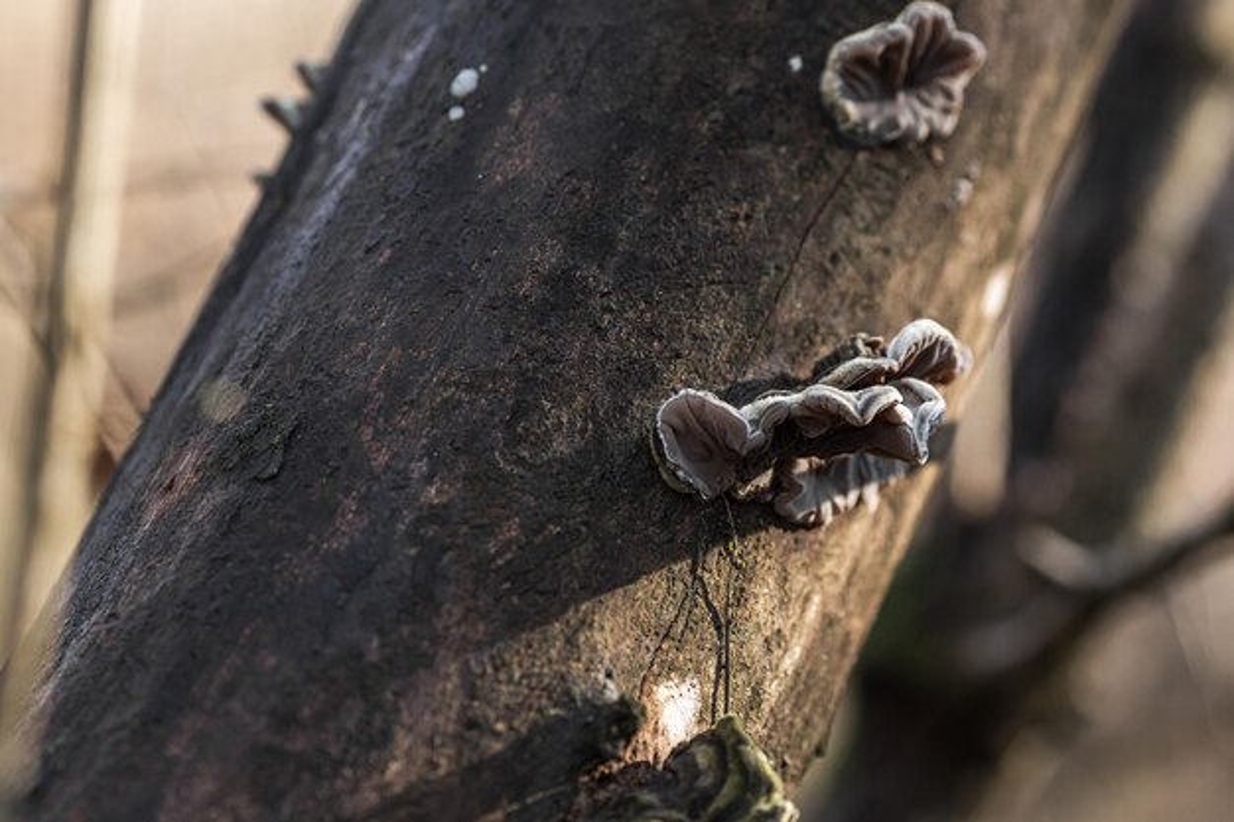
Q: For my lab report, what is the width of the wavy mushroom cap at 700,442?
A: 1.8 centimetres.
